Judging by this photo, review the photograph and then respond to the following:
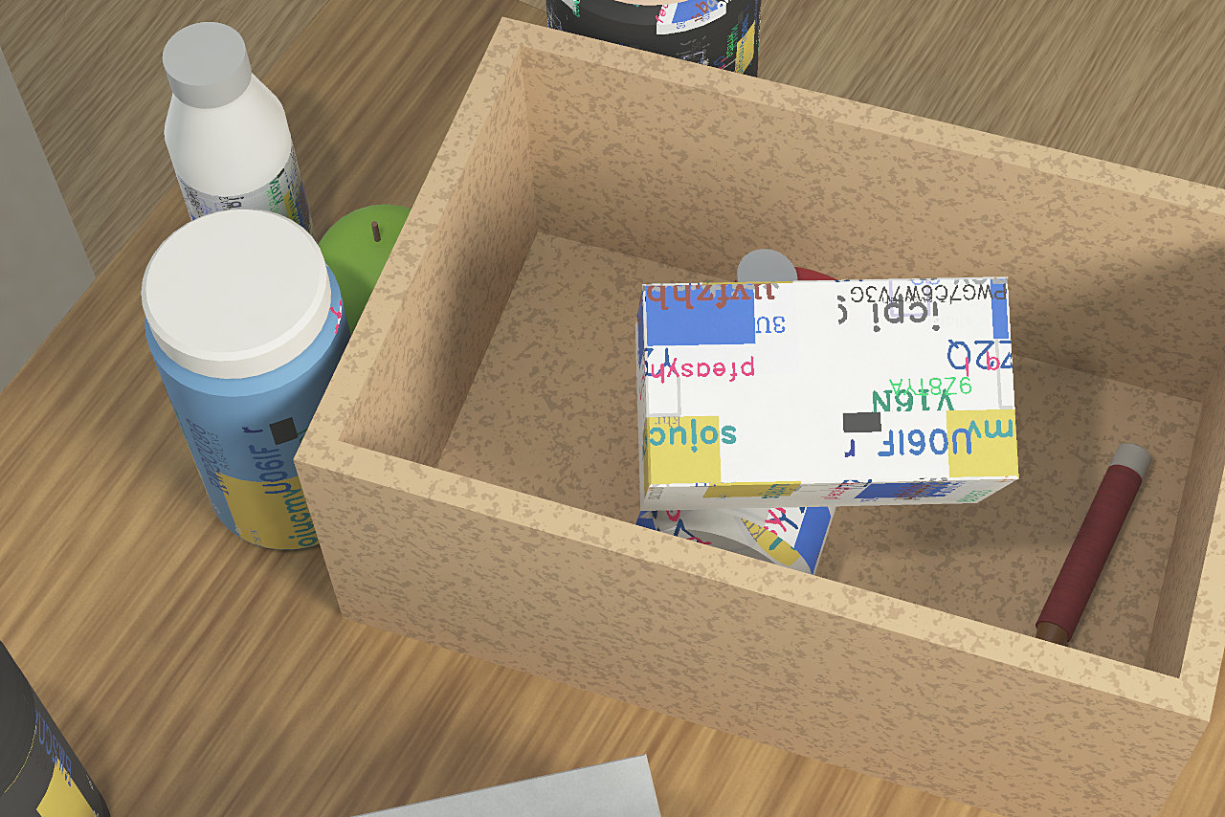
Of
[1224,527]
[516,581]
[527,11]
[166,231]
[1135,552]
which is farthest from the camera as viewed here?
[527,11]

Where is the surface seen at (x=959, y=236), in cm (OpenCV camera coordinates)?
(13.0, -6.4, 78.9)

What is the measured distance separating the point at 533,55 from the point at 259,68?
1.219 metres

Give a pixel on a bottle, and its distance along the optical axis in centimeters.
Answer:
[228,129], 77.2 centimeters

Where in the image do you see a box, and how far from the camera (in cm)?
[824,393], 67.2 cm

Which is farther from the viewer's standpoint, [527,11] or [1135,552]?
[527,11]

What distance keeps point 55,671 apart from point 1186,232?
44.3cm

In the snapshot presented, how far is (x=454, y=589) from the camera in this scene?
736mm

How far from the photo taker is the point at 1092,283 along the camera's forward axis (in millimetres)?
787

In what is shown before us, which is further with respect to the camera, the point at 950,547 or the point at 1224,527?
the point at 950,547

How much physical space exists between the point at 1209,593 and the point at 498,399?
0.984ft

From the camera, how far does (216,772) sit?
0.761 m

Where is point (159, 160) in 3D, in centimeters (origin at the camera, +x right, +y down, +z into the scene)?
(-40.8, -22.4, 189.6)

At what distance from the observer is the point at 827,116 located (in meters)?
0.758

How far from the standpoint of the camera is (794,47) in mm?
1945

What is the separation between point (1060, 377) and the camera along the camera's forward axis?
0.835 meters

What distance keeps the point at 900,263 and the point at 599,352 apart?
0.125m

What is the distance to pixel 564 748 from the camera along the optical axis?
763 mm

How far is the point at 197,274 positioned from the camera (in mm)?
707
